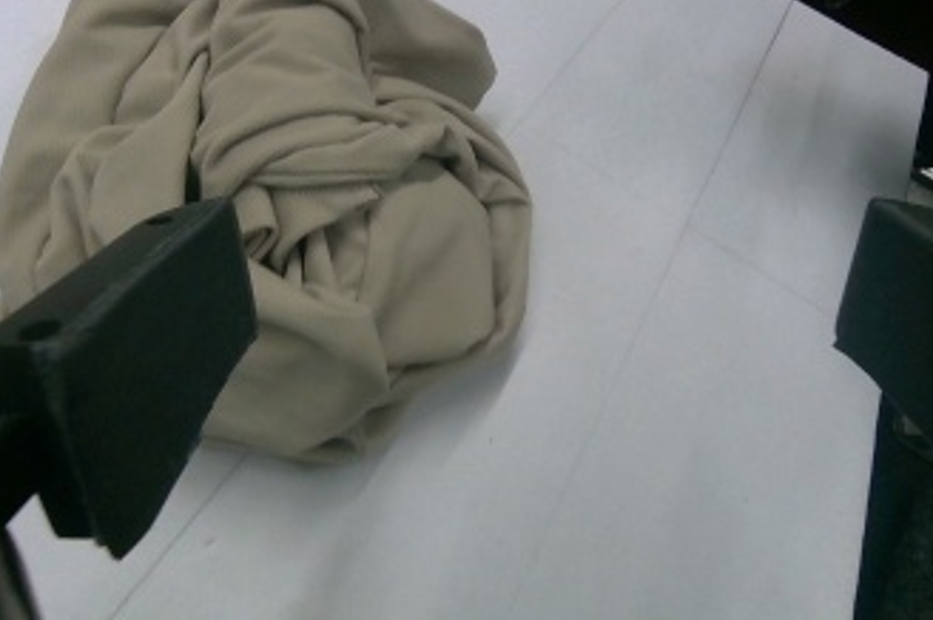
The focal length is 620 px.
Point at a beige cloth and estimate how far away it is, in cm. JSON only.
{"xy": [268, 81], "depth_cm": 17.2}
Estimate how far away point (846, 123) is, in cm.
36.8
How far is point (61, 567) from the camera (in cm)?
16.0
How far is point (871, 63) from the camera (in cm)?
40.9
